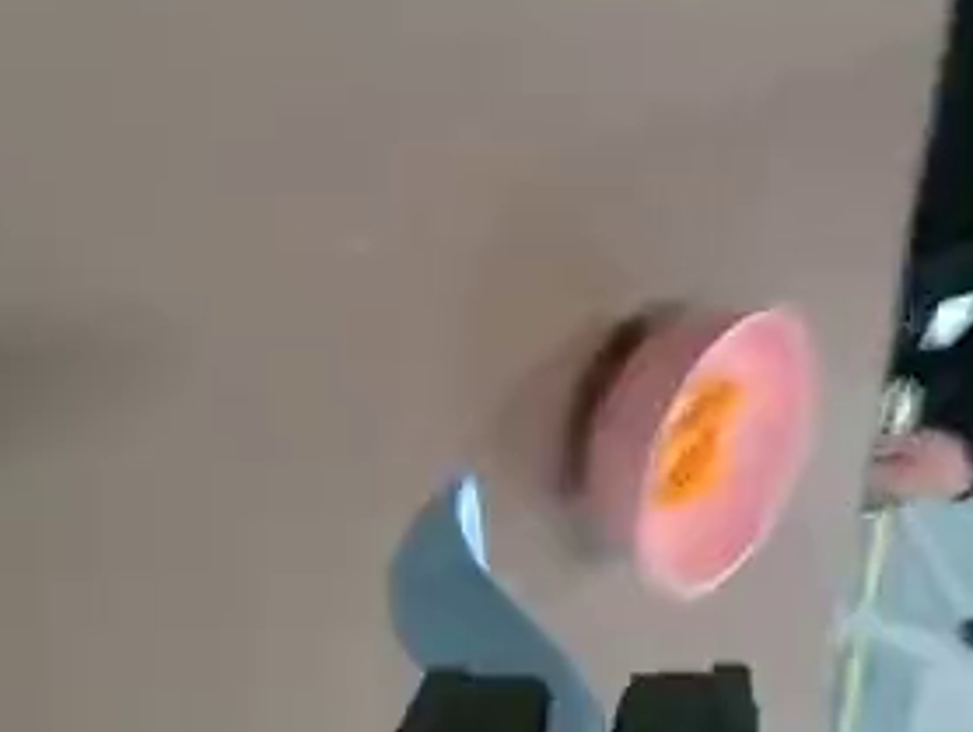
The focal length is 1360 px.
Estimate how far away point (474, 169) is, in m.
0.501
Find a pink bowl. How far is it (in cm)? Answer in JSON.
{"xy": [708, 467], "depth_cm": 66.0}
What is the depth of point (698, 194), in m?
0.643
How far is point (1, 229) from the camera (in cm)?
35.0
